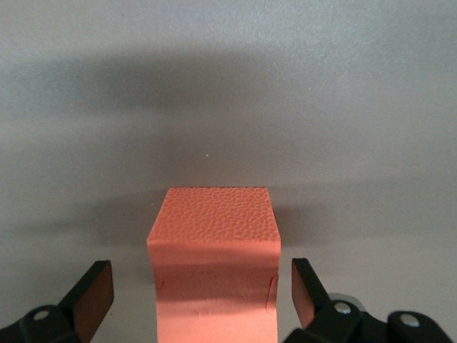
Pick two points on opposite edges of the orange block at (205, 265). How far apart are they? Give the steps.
True size: about 5.4 cm
Edges: (152, 265), (278, 265)
Size in pixels = 278 - 152 = 126 px
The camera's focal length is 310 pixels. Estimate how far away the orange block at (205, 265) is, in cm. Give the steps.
Distance = focal length * true size / size in pixels = 310 * 5.4 / 126 = 13.3 cm
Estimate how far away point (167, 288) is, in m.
0.136
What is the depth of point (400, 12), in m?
0.144
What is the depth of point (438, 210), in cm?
17.3
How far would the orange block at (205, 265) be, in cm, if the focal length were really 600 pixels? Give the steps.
Distance = focal length * true size / size in pixels = 600 * 5.4 / 126 = 25.7 cm
